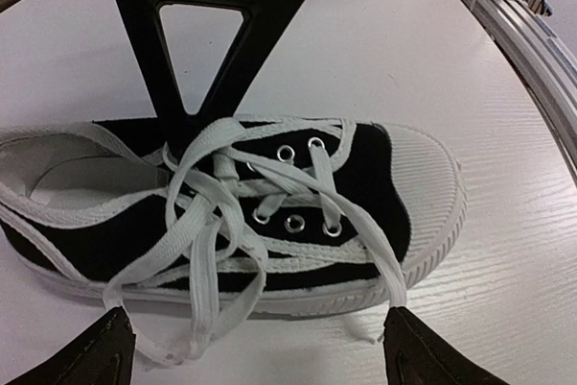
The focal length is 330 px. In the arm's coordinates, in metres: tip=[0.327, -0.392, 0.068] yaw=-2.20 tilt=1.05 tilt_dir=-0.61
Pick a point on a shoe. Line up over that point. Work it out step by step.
Shoe: at (282, 215)
Where the gripper would land: (266, 341)
Gap right in the image ≈ 0.008 m
Gap up in the image ≈ 0.049 m
Image right, in the arm's axes = (cos(yaw), sin(yaw)) = (cos(-2.20), sin(-2.20)) = (-0.589, -0.808)
Image up, in the arm's axes = (-sin(yaw), cos(yaw)) = (0.808, -0.589)
Move = gap right × image right + gap up × image up = 0.008 × (-0.589, -0.808) + 0.049 × (0.808, -0.589) = (0.035, -0.035) m
Target = tip + move = (0.327, -0.392) + (0.035, -0.035) = (0.362, -0.427) m
Distance to move = √(0.035² + (-0.035)²) = 0.049 m
Lined up to begin with (within 0.02 m)? 0.049 ≥ 0.02, so no
